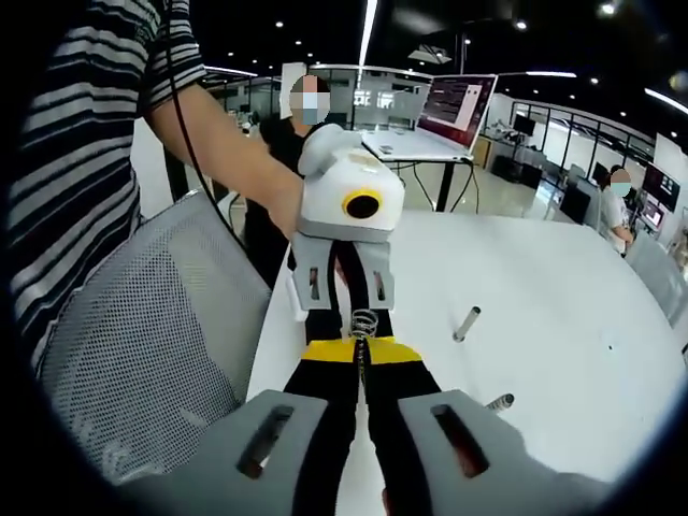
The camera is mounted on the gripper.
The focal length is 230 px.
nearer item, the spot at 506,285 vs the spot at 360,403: the spot at 360,403
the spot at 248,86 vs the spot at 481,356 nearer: the spot at 481,356
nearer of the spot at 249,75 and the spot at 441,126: the spot at 441,126
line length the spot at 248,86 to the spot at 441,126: 556.1 centimetres
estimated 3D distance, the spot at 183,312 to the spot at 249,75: 598.5 centimetres
